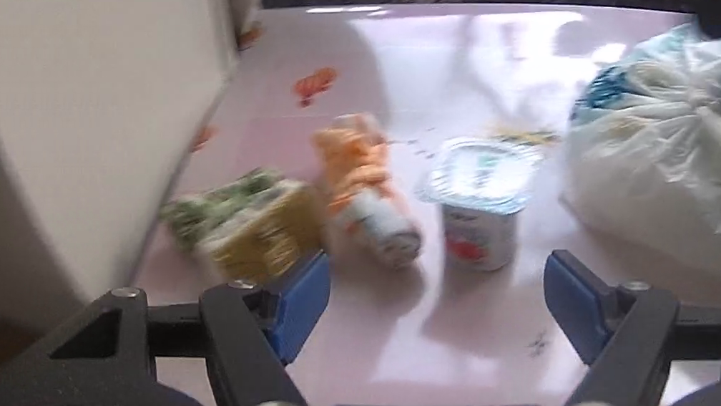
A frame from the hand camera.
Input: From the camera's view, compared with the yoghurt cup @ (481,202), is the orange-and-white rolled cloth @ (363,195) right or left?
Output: Left.
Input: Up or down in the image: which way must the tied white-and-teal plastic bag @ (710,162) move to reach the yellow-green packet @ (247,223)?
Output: Down.
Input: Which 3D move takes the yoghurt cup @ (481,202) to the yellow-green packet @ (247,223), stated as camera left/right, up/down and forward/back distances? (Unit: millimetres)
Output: 132 mm to the left, then 13 mm down, then 6 mm back.
